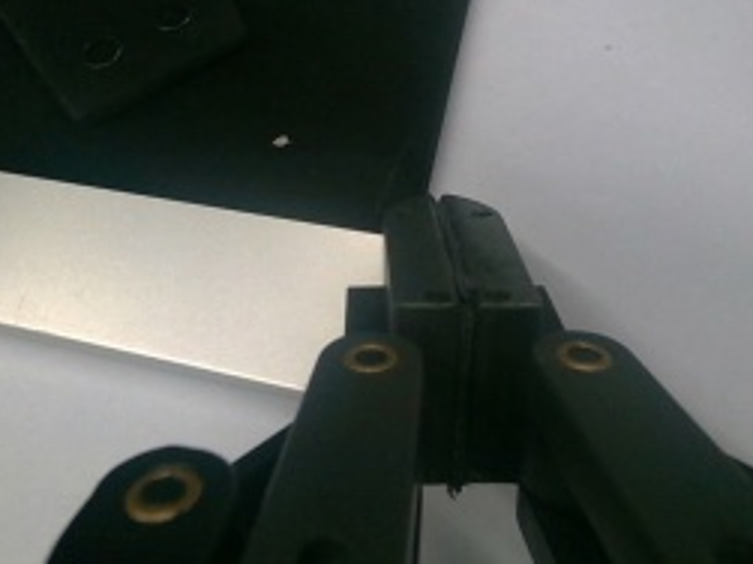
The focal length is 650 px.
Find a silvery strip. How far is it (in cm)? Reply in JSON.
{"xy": [46, 241], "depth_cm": 10.4}
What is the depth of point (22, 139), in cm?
12.4
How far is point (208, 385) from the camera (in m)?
0.10
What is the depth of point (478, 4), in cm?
14.4
